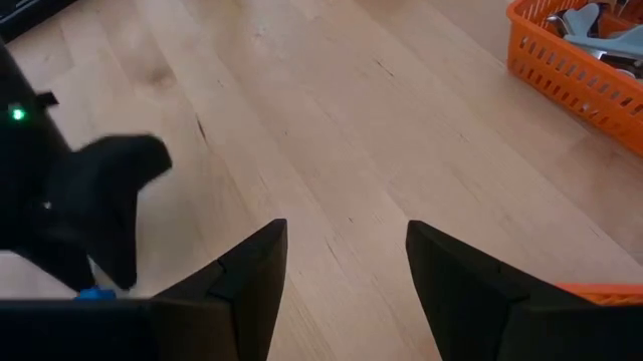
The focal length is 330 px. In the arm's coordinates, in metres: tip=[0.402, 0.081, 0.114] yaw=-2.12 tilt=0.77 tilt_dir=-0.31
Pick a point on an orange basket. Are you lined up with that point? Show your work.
Orange basket: pixel (581, 83)
Spot straight below the gripper: (376, 273)
Offset right in the picture ≈ 0.141 m
Offset up in the picture ≈ 0.114 m
Picture right, in the arm's axes = (cos(yaw), sin(yaw)) = (cos(-2.12), sin(-2.12)) = (-0.522, -0.853)
Picture up, in the arm's axes = (-sin(yaw), cos(yaw)) = (0.853, -0.522)
Move = offset right × picture right + offset up × picture up = 0.141 × (-0.522, -0.853) + 0.114 × (0.853, -0.522) = (0.024, -0.180) m
New position = tip + move = (0.402, 0.081) + (0.024, -0.180) = (0.426, -0.099) m
Distance to move = √(0.024² + (-0.180)²) = 0.182 m
Lined up (within 0.02 m)? 0.182 ≥ 0.02, so no
